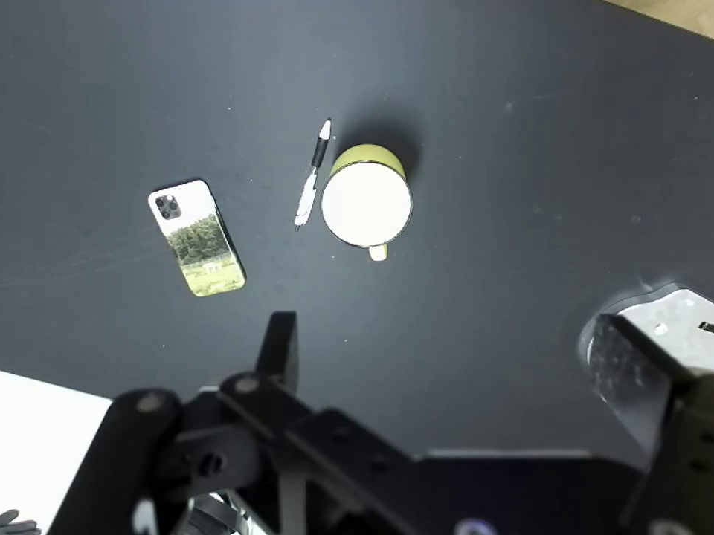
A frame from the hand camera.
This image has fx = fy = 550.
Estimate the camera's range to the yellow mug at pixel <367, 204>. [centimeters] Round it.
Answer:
56
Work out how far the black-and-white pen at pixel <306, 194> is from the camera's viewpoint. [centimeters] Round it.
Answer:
65
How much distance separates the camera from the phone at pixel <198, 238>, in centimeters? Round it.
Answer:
68
